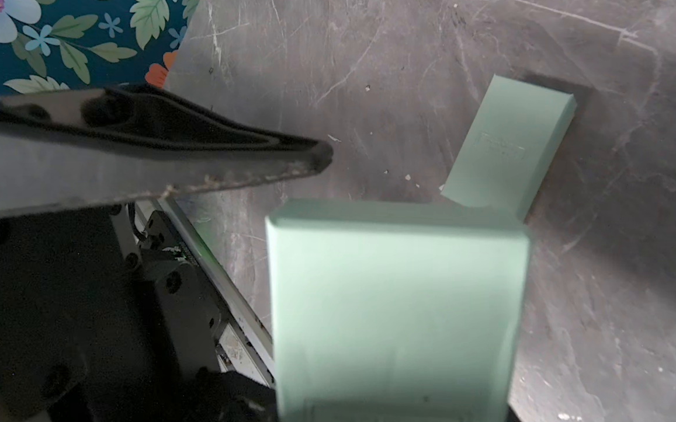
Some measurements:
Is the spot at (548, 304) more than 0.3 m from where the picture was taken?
no

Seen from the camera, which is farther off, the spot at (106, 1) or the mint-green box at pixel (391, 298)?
Looks like the spot at (106, 1).

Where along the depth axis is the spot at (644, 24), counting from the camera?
0.212 m.

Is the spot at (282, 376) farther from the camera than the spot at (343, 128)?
no

